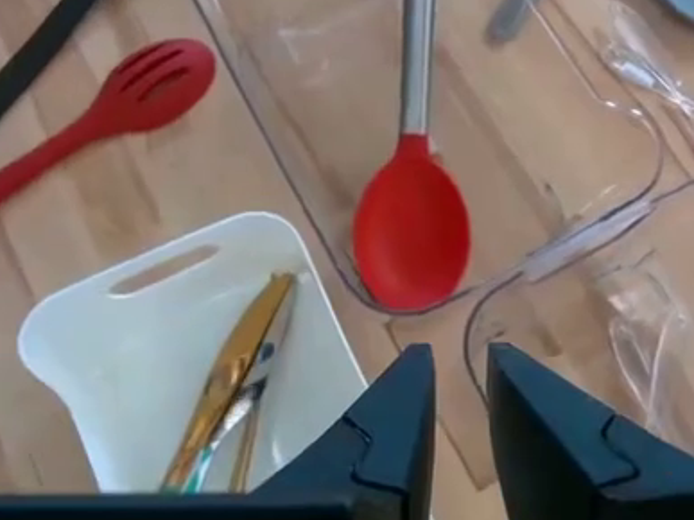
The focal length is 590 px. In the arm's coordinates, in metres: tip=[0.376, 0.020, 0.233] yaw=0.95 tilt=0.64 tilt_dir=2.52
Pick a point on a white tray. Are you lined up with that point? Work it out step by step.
White tray: pixel (115, 339)
Where the gripper would land, going straight down: (434, 420)
Gap right in the picture ≈ -0.177 m
Gap up in the picture ≈ 0.041 m
Picture right, in the arm's axes = (cos(yaw), sin(yaw)) = (cos(0.95), sin(0.95)) = (0.582, 0.813)
Picture up, in the arm's axes = (-sin(yaw), cos(yaw)) = (-0.813, 0.582)
Move = gap right × picture right + gap up × picture up = -0.177 × (0.582, 0.813) + 0.041 × (-0.813, 0.582) = (-0.136, -0.120) m
Goal = tip + move = (0.376, 0.020) + (-0.136, -0.120) = (0.240, -0.100) m
Distance to move = √((-0.136)² + (-0.120)²) = 0.181 m
Lined up (within 0.02 m)? 0.181 ≥ 0.02, so no
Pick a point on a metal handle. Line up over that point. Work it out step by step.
Metal handle: pixel (418, 63)
Where the gripper would land, going straight down: (434, 420)
Gap right in the picture ≈ -0.009 m
Gap up in the picture ≈ 0.204 m
Picture right, in the arm's axes = (cos(yaw), sin(yaw)) = (cos(0.95), sin(0.95)) = (0.582, 0.813)
Picture up, in the arm's axes = (-sin(yaw), cos(yaw)) = (-0.813, 0.582)
Move = gap right × picture right + gap up × picture up = -0.009 × (0.582, 0.813) + 0.204 × (-0.813, 0.582) = (-0.171, 0.111) m
Goal = tip + move = (0.376, 0.020) + (-0.171, 0.111) = (0.205, 0.131) m
Distance to move = √((-0.171)² + 0.111²) = 0.204 m
Already lined up (within 0.02 m)? 0.204 ≥ 0.02, so no
